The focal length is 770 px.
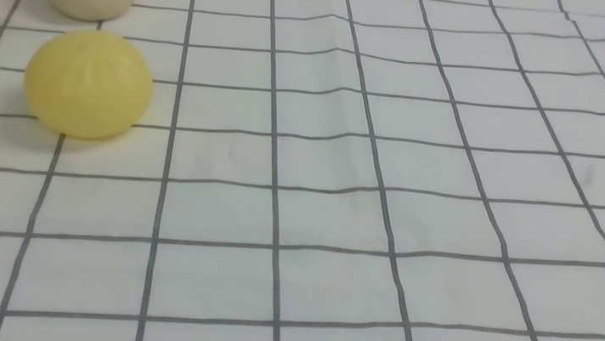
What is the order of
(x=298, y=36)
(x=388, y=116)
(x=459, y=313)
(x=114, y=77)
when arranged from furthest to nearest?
(x=298, y=36) → (x=388, y=116) → (x=114, y=77) → (x=459, y=313)

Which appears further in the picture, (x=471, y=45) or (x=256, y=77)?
(x=471, y=45)

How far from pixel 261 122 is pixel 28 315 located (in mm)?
160

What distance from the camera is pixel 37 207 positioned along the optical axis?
0.325 m

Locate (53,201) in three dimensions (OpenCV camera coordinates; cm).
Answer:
(-10.6, 1.3, 32.9)

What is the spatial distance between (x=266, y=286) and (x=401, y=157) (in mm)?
114

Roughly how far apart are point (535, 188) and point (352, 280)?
0.118 metres

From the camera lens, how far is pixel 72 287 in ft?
0.957

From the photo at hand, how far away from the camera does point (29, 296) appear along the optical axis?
0.286 m

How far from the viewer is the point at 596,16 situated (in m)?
0.536

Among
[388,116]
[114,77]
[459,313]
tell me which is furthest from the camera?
[388,116]

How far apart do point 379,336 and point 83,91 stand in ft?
0.540

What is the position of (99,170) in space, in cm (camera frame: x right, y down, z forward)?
(-9.2, 0.0, 35.0)

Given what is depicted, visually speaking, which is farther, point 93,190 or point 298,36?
point 298,36

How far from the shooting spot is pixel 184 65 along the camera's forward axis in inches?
16.91

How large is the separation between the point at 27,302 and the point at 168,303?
52mm

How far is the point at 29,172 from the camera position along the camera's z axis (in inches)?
13.52

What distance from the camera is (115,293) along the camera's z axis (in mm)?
292

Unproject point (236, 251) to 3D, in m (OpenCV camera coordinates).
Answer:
(-0.027, 0.033, 0.317)

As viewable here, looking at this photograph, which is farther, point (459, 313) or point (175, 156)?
point (175, 156)

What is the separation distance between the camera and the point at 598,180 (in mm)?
384

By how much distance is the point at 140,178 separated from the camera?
348 millimetres

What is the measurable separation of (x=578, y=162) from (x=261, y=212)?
16.9cm
